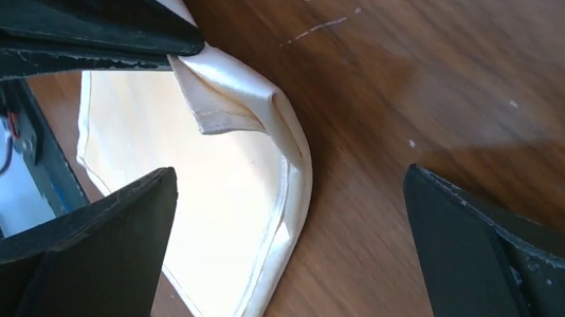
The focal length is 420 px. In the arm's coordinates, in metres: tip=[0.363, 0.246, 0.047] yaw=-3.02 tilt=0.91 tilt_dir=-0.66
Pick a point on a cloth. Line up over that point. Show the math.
Cloth: pixel (207, 118)
Where the gripper would land: (344, 152)
Offset right in the image ≈ -0.021 m
Offset up in the image ≈ 0.022 m
Image right, in the arm's axes = (cos(yaw), sin(yaw)) = (cos(-3.02), sin(-3.02)) = (-0.993, -0.121)
Image up, in the arm's axes = (-sin(yaw), cos(yaw)) = (0.121, -0.993)
Move = offset right × image right + offset up × image up = -0.021 × (-0.993, -0.121) + 0.022 × (0.121, -0.993) = (0.024, -0.019) m
Goal = tip + move = (0.363, 0.246) + (0.024, -0.019) = (0.387, 0.227) m
Length of the move = √(0.024² + (-0.019)²) = 0.031 m
Lined up already (within 0.02 m)? 0.031 ≥ 0.02, so no
